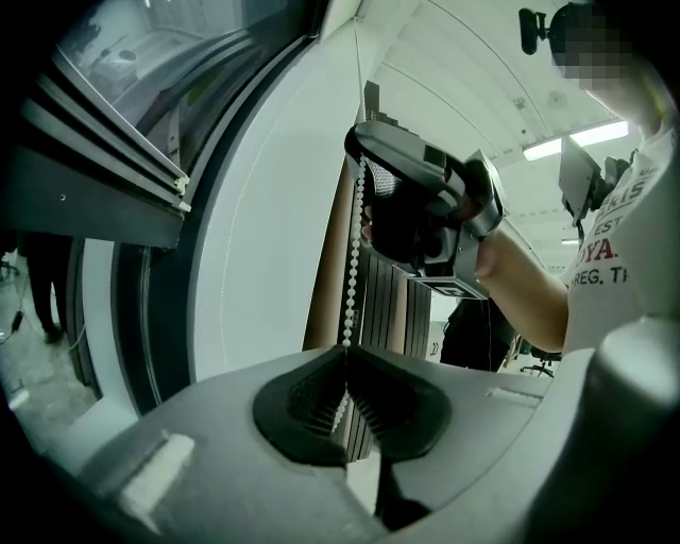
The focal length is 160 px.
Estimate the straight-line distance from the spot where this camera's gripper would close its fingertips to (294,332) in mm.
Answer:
257

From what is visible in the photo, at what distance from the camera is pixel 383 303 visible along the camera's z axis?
550 mm

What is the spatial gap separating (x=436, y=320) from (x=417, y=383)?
4.613 feet

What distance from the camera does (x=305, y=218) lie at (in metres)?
0.33

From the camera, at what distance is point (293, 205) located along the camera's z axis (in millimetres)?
316

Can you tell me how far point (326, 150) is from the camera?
330 mm

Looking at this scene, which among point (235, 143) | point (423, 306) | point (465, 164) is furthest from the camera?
point (423, 306)

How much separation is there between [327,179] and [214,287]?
33.6cm

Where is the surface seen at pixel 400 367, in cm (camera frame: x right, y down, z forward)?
(3.1, 5.2, 7.5)

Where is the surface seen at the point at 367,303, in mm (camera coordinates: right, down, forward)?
(87, 112, 527)

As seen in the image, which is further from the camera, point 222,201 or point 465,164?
point 222,201

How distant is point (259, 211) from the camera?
0.29 metres

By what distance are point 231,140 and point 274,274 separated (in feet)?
0.99

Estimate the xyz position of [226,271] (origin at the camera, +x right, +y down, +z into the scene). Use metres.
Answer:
(-0.227, 0.003, 0.279)

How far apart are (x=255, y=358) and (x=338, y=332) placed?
0.22m

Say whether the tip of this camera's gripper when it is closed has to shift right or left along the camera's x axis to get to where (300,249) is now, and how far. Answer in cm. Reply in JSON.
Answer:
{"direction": "left", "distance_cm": 9.3}

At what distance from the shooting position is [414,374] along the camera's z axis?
0.219 feet

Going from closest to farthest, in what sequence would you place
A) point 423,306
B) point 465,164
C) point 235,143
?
point 465,164 → point 235,143 → point 423,306

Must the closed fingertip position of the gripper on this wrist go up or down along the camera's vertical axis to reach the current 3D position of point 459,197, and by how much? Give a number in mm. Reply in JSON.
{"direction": "up", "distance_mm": 116}

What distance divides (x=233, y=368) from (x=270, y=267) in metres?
0.25

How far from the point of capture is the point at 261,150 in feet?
0.94

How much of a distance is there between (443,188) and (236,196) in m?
0.35

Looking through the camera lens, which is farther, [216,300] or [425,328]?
[425,328]

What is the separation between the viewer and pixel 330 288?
42.4 centimetres

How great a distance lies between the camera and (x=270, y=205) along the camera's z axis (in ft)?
0.99

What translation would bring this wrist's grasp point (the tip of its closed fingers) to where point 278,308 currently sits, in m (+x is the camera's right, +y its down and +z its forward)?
(-0.137, 0.027, 0.206)
